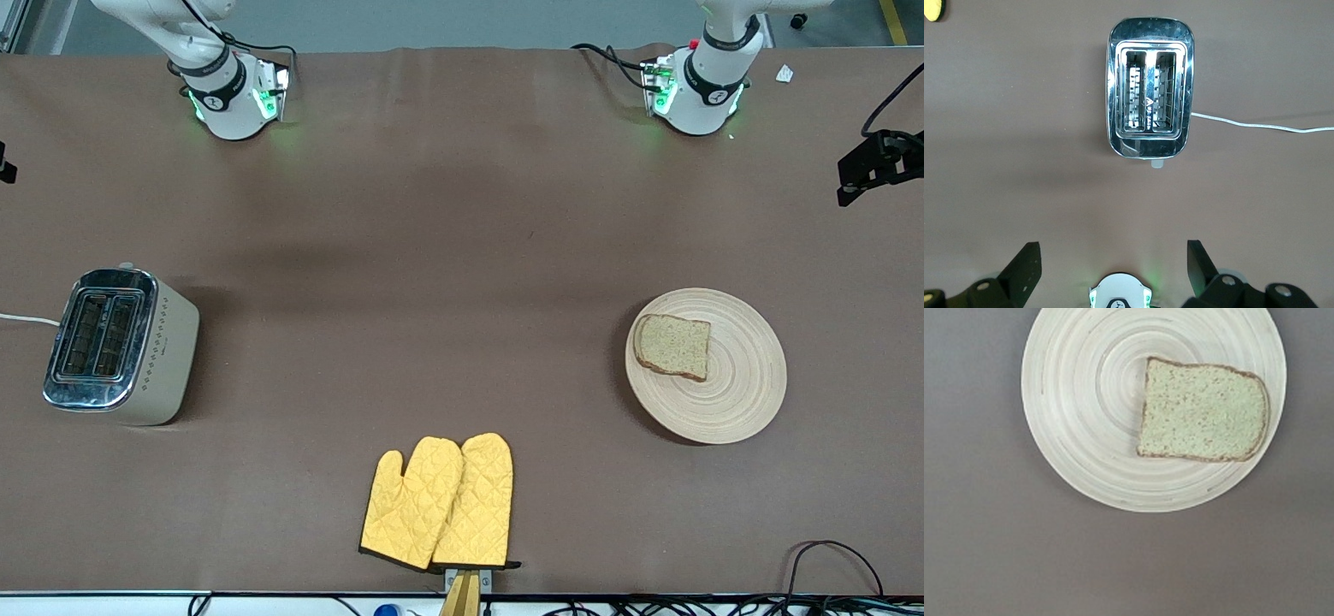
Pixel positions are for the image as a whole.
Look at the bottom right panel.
Camera distance of the plate near (1089, 391) in centimeters?
63.3 cm
Say the depth of the surface at (1294, 572). [centimeters]
67.5 cm
What's the distance to the toast near (1203, 411) from the camera position in centimeters?
60.3 cm
Guess how far the surface at (931, 561) is from the lens. [centimeters]
69.0 cm
How far off is the surface at (1298, 595) from whoever took this picture in centimeters?
68.0 cm
Depth reading at the surface at (1202, 456) in centimeters?
60.8 cm
If I drew a straight line from the toast near (1203, 411) to the plate near (1089, 391), how long would it be in centimeters?
14.0 cm
Calculate the distance from the surface at (1298, 595) to the surface at (981, 456). [centimeters]
44.7 cm
